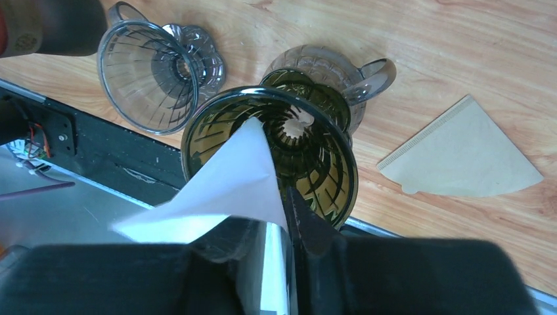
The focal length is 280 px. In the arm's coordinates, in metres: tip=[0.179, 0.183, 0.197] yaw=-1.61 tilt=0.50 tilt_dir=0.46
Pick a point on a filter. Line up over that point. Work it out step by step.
Filter: at (223, 180)
Going straight down, the gripper lands at: (295, 134)
Gap right in the image ≈ -0.011 m
Gap up in the image ≈ 0.019 m (measured parallel to the ground, though from here the point appears below the landing spot)
Image right, in the arm's axes = (cos(yaw), sin(yaw)) = (cos(-1.61), sin(-1.61)) = (-0.039, -0.999)
Image up, in the arm's axes = (-sin(yaw), cos(yaw)) = (0.999, -0.039)
Move = gap right · image right + gap up · image up = -0.011 · (-0.039, -0.999) + 0.019 · (0.999, -0.039) = (0.019, 0.010) m
New position = tip + move = (0.179, 0.183) + (0.019, 0.010) = (0.198, 0.193) m
Length of the move = √(0.019² + 0.010²) = 0.021 m
Lined up before the move (within 0.02 m)? 0.021 ≥ 0.02, so no
